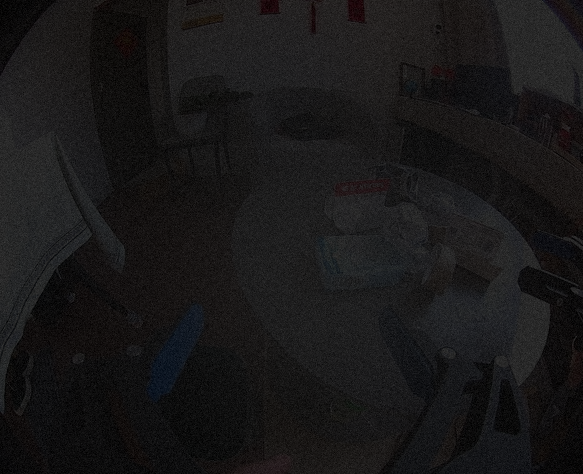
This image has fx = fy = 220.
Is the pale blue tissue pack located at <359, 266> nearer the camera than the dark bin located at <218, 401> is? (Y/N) Y
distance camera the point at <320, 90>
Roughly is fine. Its depth is about 129 cm.
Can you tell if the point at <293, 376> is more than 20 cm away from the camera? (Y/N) Y
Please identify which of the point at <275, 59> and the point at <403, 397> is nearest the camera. The point at <403, 397> is nearer.
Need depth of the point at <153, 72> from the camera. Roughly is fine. Roughly 169 cm.
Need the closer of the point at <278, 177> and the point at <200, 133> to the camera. The point at <278, 177>.
